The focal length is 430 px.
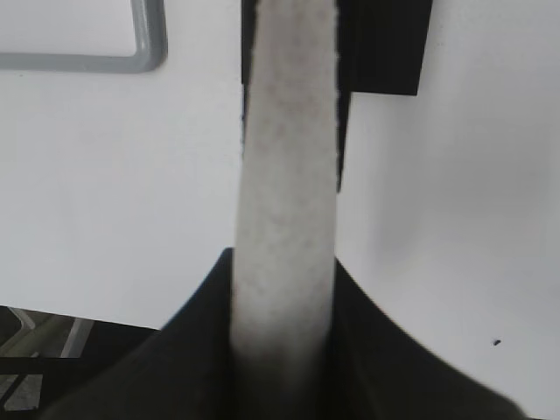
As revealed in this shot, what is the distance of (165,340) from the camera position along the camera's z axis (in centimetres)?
7.6

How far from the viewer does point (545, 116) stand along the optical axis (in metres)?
0.183

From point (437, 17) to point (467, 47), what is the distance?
1.8 cm

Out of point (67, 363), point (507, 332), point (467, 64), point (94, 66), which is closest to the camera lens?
point (467, 64)

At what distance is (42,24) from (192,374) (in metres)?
0.191

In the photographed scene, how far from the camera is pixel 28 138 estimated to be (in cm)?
22.8

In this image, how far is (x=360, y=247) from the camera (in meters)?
0.225

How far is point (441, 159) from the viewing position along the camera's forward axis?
19.8 cm

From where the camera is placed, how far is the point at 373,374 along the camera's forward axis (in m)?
0.065

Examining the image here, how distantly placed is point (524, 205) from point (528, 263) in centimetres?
3.3

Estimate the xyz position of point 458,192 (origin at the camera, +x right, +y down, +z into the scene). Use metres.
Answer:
(0.084, -0.001, 0.203)

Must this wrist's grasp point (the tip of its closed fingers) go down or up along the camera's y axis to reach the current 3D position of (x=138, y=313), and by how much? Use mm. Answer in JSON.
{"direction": "down", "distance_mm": 50}

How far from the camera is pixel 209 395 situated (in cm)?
6.3

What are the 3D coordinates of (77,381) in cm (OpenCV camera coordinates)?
(-22.2, 20.5, 47.2)

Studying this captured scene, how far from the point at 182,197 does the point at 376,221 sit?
10.2 cm

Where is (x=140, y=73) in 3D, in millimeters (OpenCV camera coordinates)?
(-66, -56, 203)

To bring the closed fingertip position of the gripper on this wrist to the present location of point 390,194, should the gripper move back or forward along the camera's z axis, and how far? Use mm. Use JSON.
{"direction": "forward", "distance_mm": 88}

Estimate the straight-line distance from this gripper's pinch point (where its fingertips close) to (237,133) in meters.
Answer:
0.105

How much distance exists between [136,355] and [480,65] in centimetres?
17.0

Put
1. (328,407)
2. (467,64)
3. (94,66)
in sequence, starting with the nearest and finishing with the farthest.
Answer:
(328,407)
(467,64)
(94,66)

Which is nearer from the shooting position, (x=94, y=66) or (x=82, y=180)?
(x=94, y=66)

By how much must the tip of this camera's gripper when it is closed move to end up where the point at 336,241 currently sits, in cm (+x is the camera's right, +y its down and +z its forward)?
(3.0, -0.1, 10.5)

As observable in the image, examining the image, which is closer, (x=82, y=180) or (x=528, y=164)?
(x=528, y=164)

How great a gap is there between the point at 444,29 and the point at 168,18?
0.117 m

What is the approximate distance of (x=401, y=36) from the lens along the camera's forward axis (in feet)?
0.572

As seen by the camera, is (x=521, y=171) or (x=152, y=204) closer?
(x=521, y=171)

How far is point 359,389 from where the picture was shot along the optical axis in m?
0.061
